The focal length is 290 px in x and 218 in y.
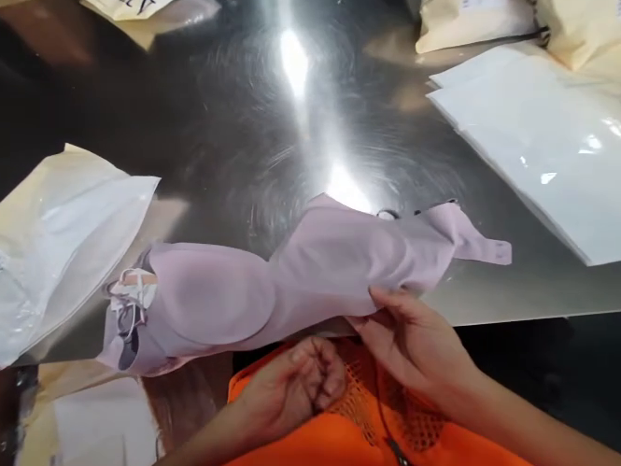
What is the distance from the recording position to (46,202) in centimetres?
33.7

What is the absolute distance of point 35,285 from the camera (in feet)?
1.04

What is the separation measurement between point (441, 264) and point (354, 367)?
18.4cm

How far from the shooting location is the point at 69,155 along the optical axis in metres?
0.38

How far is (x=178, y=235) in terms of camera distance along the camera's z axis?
0.44m

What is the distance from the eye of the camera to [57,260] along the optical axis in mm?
300

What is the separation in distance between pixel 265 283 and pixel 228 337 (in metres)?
0.09

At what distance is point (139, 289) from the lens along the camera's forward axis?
347 millimetres

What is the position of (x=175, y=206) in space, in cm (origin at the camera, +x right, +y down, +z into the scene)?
(-21.6, -5.7, 43.4)

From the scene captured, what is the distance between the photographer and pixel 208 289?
315 millimetres

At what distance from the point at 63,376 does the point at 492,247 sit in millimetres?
866

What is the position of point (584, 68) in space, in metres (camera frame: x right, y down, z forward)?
(0.356, -0.294, 0.459)

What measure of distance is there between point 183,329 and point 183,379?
29.6cm

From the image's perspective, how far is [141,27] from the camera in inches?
22.73

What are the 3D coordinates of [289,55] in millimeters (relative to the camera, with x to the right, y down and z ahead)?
(-280, -2987, 3575)

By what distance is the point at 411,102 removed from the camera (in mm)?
691
